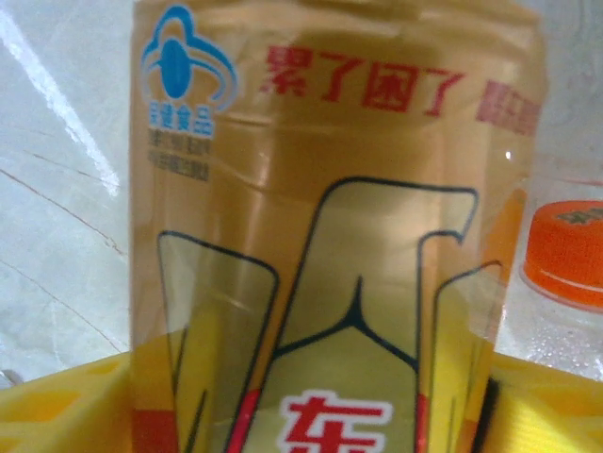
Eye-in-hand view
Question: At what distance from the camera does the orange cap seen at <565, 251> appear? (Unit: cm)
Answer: Around 9.0 cm.

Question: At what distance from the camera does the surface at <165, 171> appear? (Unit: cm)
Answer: Around 6.2 cm.

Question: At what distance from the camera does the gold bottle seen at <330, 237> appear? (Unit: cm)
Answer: Around 5.5 cm.

